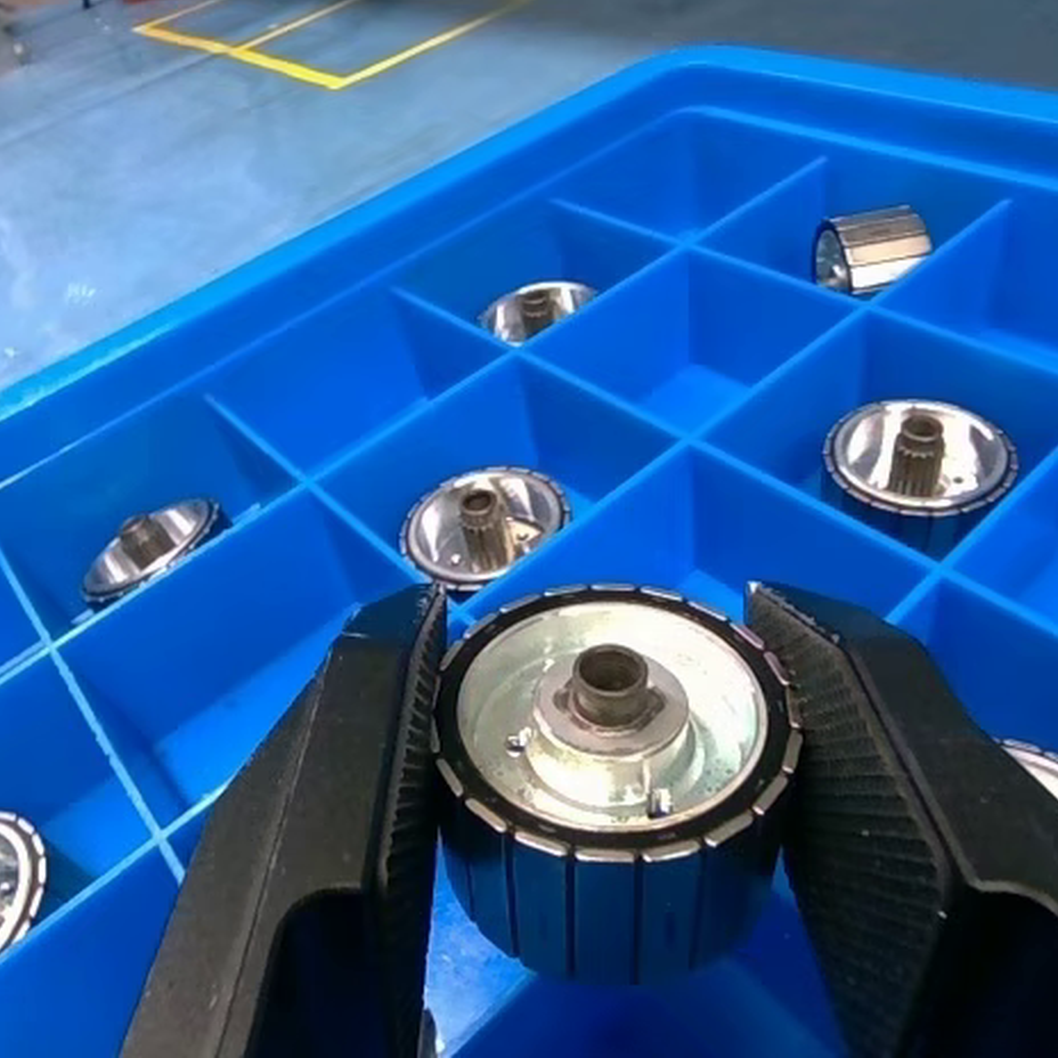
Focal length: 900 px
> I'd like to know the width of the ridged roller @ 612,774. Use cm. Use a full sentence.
The width across the ridged roller @ 612,774 works out to 2.9 centimeters.
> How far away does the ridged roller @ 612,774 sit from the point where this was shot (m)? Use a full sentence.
The depth of the ridged roller @ 612,774 is 0.076 meters.
